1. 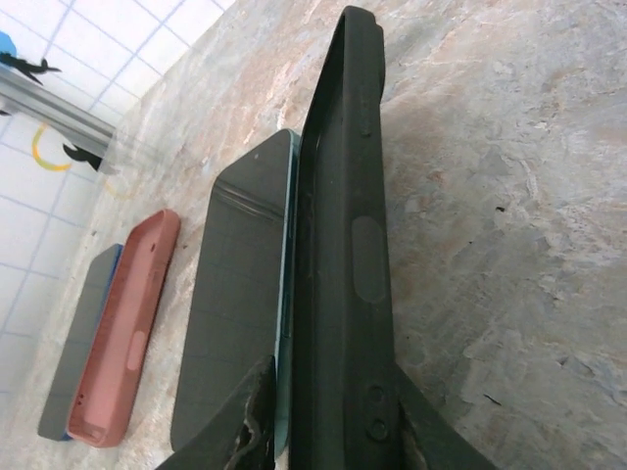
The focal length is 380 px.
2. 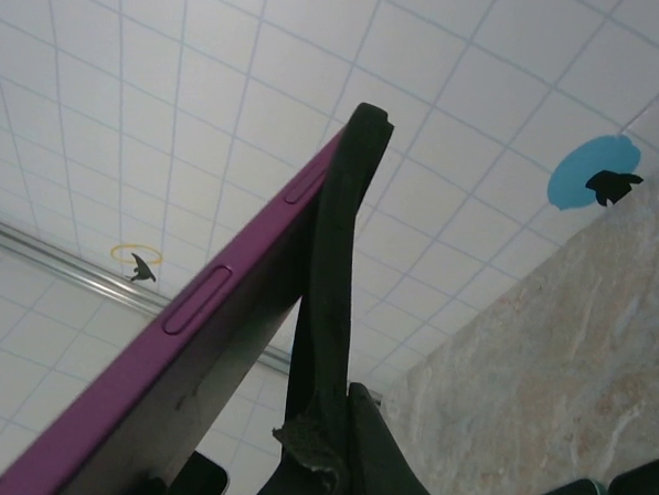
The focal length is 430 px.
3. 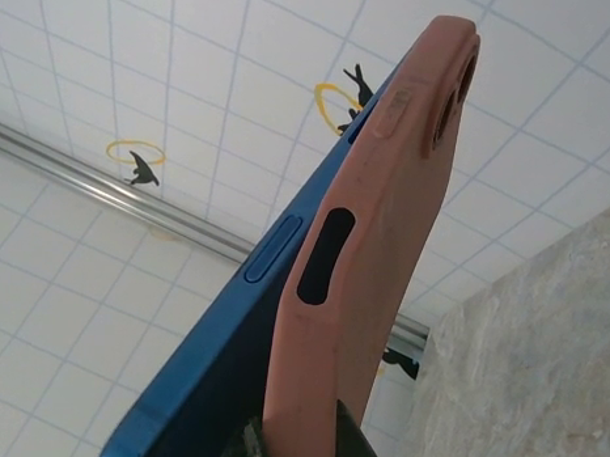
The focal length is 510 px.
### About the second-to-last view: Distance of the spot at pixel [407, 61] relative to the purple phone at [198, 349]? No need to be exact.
The vector from the purple phone at [198, 349] to the spot at pixel [407, 61] has a length of 369 mm.

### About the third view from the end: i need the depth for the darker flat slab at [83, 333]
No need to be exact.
The depth of the darker flat slab at [83, 333] is 298 mm.

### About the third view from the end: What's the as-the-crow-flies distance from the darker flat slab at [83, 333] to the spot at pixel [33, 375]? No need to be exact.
Taking depth into account, the darker flat slab at [83, 333] and the spot at pixel [33, 375] are 158 mm apart.

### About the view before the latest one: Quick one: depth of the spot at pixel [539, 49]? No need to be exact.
The distance between the lens and the spot at pixel [539, 49] is 345 mm.

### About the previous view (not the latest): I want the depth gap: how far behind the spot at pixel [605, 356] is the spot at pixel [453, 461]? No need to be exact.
With the spot at pixel [605, 356] set to zero depth, the spot at pixel [453, 461] sits at 134 mm.

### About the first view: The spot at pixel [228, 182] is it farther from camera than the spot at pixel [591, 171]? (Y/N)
Y

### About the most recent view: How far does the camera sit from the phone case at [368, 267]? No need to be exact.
The depth of the phone case at [368, 267] is 107 mm.

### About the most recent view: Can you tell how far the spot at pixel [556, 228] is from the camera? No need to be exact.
The spot at pixel [556, 228] has a depth from the camera of 533 mm.

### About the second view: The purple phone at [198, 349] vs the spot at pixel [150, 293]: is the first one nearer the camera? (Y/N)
Y

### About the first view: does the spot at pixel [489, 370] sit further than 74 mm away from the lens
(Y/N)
Y

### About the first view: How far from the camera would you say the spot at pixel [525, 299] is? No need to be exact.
Judging by eye, the spot at pixel [525, 299] is 96 mm from the camera.

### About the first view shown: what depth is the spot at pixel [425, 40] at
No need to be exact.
The spot at pixel [425, 40] lies at roughly 159 mm from the camera.

